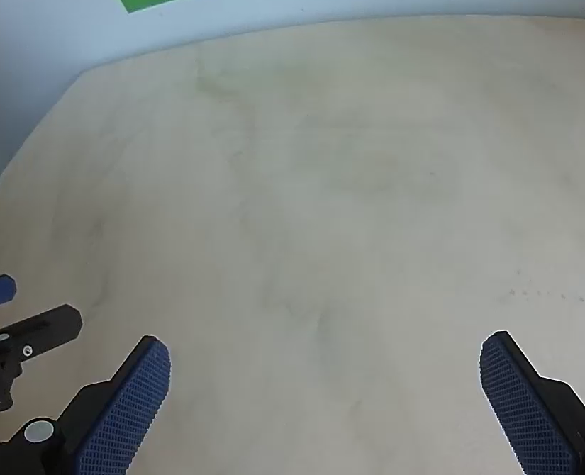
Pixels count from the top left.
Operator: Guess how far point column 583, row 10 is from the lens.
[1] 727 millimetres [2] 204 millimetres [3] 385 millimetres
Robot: [3] 385 millimetres
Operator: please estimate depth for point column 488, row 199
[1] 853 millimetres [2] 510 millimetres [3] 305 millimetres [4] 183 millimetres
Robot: [3] 305 millimetres
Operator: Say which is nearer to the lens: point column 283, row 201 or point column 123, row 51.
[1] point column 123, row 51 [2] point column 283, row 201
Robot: [2] point column 283, row 201
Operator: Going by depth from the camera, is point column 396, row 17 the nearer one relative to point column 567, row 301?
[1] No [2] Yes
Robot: [1] No
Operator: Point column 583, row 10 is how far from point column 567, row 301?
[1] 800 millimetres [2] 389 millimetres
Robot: [2] 389 millimetres
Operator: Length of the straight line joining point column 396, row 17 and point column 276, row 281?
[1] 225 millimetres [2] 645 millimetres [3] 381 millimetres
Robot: [3] 381 millimetres
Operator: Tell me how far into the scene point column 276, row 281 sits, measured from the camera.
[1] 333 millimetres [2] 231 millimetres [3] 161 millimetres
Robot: [1] 333 millimetres
